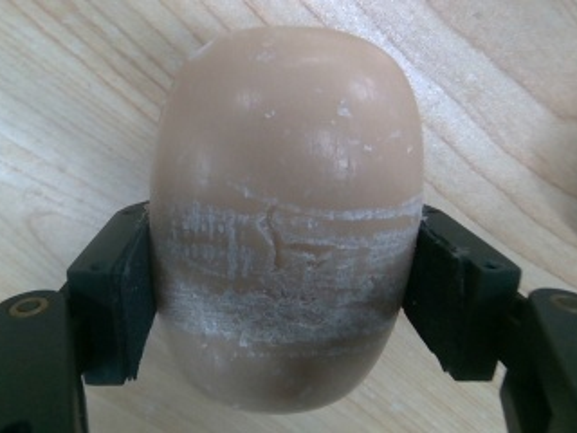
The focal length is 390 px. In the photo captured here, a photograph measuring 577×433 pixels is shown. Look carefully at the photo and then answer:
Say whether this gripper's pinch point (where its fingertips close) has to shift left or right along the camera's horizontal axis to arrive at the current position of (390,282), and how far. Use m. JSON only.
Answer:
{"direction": "right", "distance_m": 0.021}

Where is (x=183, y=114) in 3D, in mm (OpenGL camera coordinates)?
(-18, 18, -67)

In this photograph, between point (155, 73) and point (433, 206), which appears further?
point (433, 206)

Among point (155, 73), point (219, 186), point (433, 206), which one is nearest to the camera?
point (219, 186)

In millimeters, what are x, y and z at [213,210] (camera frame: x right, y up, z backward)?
(-13, 1, -66)

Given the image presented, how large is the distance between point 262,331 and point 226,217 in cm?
2.4

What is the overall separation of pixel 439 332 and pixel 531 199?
62 mm

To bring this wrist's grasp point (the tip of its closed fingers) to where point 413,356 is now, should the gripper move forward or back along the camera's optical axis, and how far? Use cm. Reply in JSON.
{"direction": "forward", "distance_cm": 2.5}

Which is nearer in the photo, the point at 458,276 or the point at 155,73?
the point at 458,276

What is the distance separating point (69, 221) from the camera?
0.359 feet

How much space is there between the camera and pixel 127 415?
138 millimetres

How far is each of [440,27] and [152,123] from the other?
0.077 metres

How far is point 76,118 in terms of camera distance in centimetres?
9.9

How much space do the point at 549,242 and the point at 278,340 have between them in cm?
9.6

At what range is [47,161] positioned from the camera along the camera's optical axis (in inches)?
4.05

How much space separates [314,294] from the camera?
0.073 meters

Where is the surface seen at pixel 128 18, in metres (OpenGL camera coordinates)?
(-0.039, 0.048, -0.092)

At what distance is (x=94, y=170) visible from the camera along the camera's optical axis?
0.344 feet

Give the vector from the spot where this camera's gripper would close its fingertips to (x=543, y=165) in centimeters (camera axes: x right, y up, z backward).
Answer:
(7.3, 2.1, -0.4)

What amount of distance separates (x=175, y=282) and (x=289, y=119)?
0.038 m

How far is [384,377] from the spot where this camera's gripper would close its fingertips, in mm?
67

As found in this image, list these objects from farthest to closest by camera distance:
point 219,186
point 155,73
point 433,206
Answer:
point 433,206 → point 155,73 → point 219,186

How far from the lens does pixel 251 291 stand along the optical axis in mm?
71

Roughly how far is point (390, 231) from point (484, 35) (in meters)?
0.063

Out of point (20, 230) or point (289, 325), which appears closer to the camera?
point (289, 325)

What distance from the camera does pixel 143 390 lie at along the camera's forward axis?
13.4 centimetres

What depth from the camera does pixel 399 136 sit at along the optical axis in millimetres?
71
